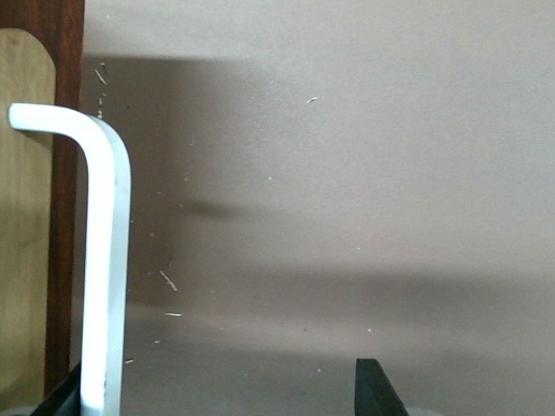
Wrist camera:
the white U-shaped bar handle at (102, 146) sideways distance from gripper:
31 millimeters left
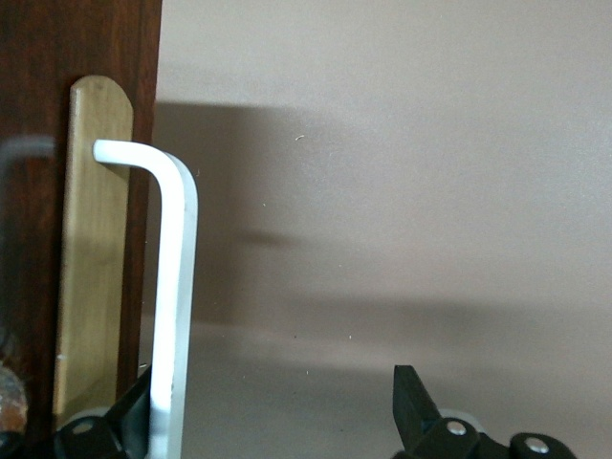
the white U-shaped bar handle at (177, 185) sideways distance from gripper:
29 millimeters left
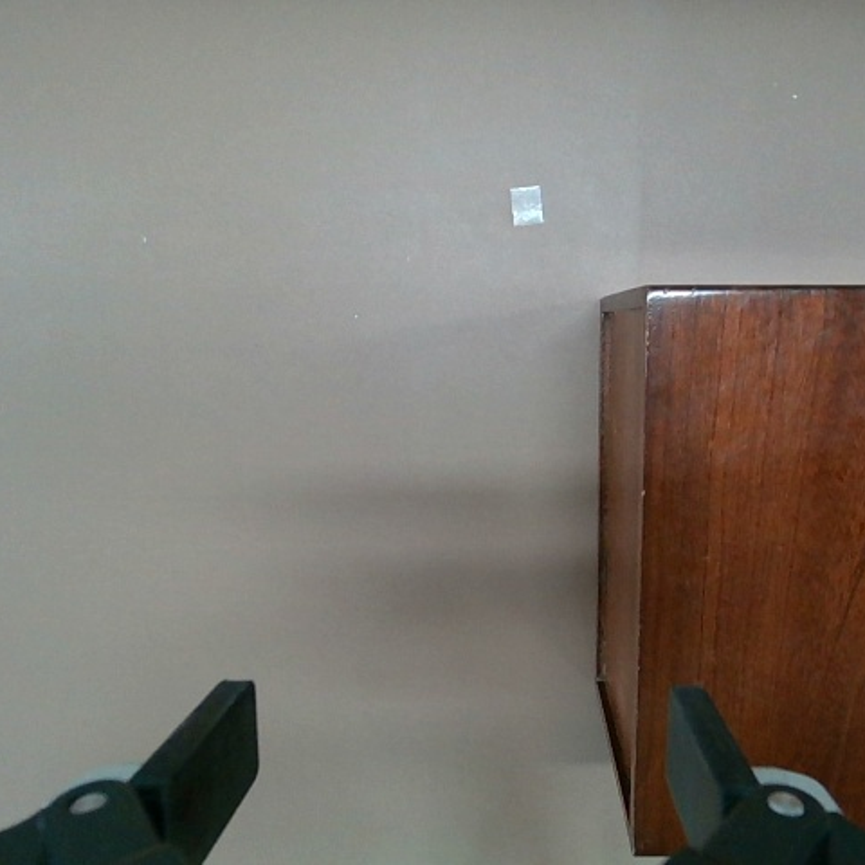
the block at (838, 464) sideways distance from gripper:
193 millimeters right
